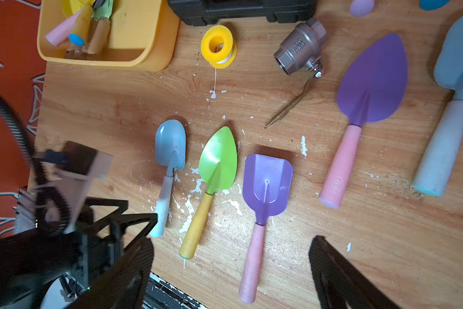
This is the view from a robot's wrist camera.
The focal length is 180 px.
- closer one (the purple scoop near <268, 171>, the pink handle near <336, 180>): the pink handle
- true width of the purple scoop near <268, 171>: 6.9 cm
- 3D distance between the purple scoop near <268, 171> and the pink handle near <336, 180>: 9.0 cm
- real length of the purple scoop near <268, 171>: 9.9 cm
- the pink handle near <336, 180> length estimate: 10.4 cm
